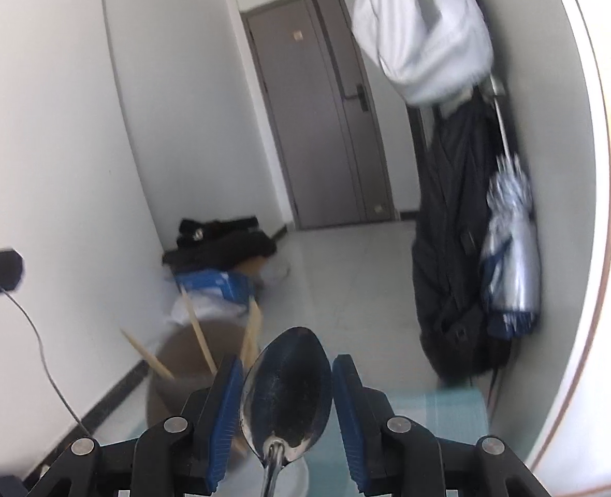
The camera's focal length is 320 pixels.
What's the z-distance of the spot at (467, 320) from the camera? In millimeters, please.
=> 406 mm
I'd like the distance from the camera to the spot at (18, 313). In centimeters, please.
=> 70.3 cm
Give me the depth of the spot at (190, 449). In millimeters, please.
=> 66 mm
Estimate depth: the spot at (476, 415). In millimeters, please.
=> 279 mm
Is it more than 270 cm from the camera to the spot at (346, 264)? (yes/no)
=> no
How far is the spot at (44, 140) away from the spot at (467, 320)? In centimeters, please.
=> 134.3 cm
